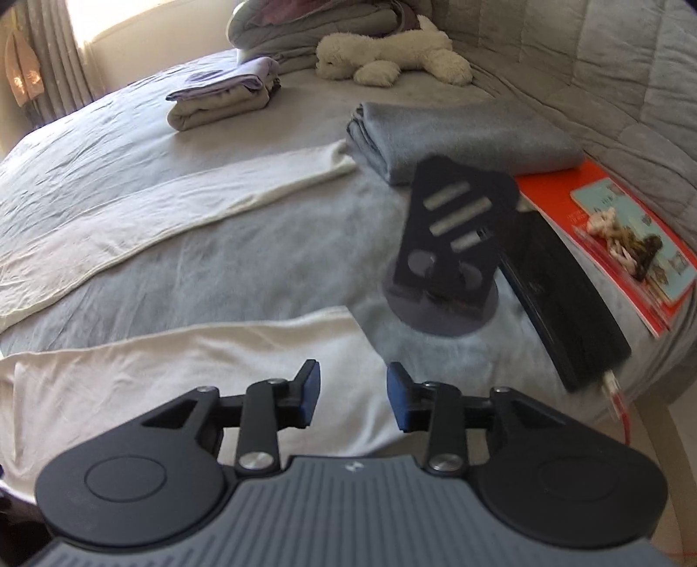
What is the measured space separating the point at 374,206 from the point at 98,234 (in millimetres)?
328

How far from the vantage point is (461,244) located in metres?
0.175

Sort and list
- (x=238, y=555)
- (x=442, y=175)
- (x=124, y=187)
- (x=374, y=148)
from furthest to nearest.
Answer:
(x=124, y=187) > (x=374, y=148) > (x=442, y=175) > (x=238, y=555)

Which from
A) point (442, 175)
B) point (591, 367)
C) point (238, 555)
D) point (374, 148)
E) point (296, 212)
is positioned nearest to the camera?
point (238, 555)

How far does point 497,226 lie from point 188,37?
2706 mm

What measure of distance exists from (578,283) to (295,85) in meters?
0.612

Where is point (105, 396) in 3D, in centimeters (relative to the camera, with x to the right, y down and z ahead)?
(-17.9, 7.7, 17.5)

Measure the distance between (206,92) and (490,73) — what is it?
1.709ft

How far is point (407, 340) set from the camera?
0.207m

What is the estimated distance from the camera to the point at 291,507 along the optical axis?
44 mm

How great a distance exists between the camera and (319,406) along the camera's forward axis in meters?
0.175

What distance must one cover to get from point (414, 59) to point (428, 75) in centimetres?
4.4

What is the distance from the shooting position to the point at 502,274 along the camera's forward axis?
24.0 centimetres

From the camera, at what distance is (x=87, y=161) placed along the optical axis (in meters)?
0.480

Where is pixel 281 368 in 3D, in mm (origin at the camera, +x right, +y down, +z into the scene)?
(-43, 48, 189)

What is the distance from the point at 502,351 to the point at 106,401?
0.921 ft

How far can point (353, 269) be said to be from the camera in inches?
9.68

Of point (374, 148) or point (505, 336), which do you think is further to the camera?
point (374, 148)

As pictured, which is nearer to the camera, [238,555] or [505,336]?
[238,555]

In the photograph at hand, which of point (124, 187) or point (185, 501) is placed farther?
point (124, 187)

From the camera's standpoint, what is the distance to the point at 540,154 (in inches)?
11.90

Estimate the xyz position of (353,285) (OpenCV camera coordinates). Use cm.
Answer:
(0.1, -0.3, 23.7)

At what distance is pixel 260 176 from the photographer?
0.340m
